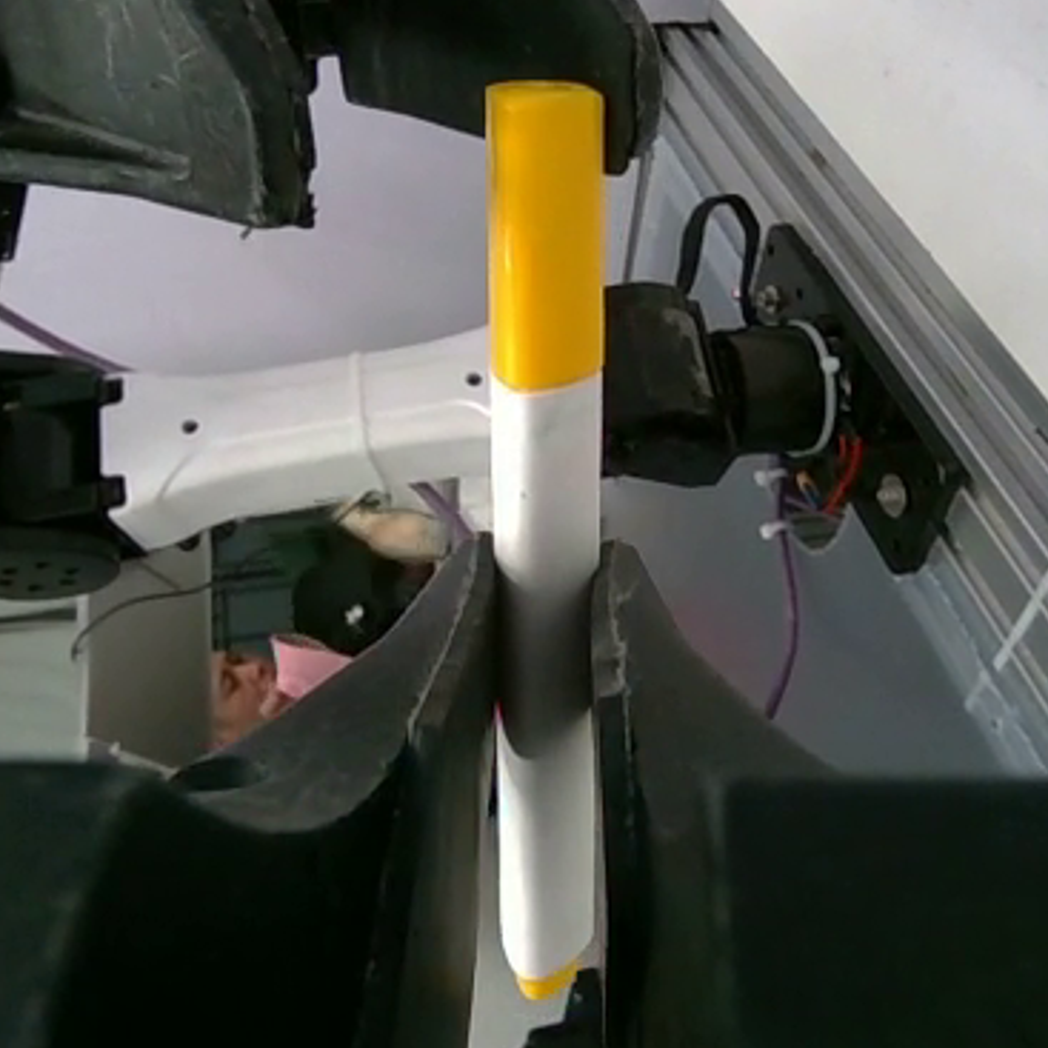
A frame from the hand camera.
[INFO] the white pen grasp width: 12mm
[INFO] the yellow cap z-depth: 112mm
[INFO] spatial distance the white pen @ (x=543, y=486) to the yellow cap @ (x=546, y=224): 29mm
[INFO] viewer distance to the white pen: 124mm
